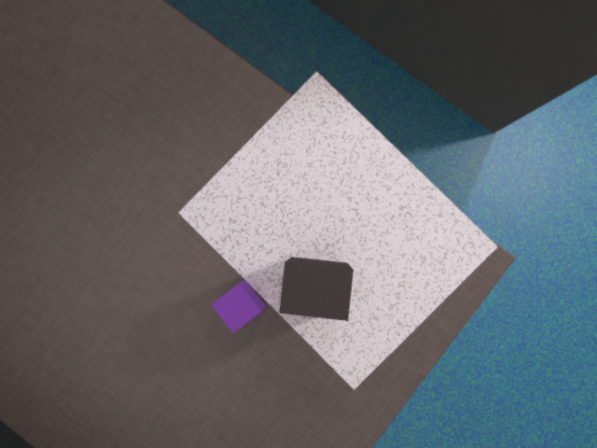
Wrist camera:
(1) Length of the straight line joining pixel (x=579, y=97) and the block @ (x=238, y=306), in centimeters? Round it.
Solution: 112
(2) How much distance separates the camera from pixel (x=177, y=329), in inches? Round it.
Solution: 21
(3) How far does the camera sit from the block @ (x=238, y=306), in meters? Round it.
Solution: 0.50
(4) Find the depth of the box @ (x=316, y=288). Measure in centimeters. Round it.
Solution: 43
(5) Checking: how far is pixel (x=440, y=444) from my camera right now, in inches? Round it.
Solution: 47
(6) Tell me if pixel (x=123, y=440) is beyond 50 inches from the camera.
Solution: nope
